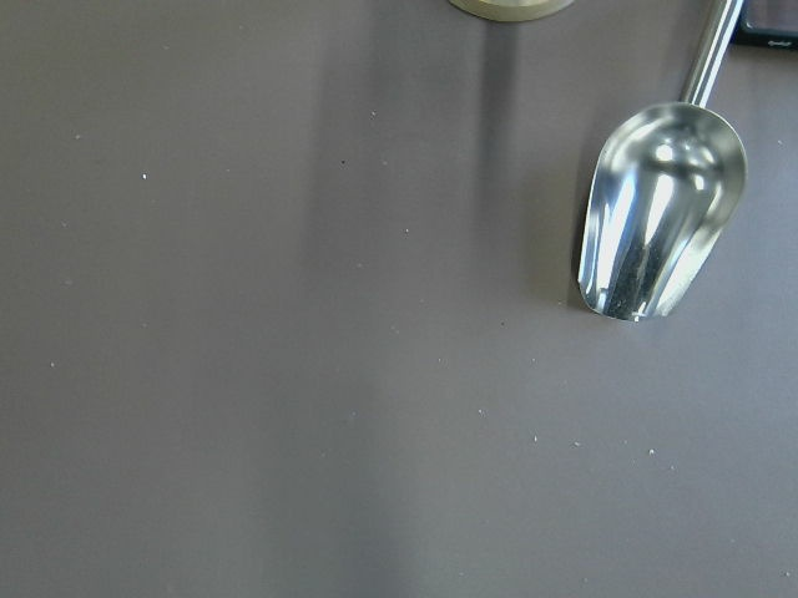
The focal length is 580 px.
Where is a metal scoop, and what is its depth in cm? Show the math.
Position in the image: (661, 223)
Endpoints: (617, 129), (740, 197)
Size in pixels = sqrt((740 - 617)^2 + (197 - 129)^2) = 141 px
Actual size ≈ 9.2 cm
Distance = focal length * actual size / size in pixels = 580 * 9.2 / 141 = 37.8 cm
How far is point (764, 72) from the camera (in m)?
0.42
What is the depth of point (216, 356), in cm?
41.5
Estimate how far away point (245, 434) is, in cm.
40.8
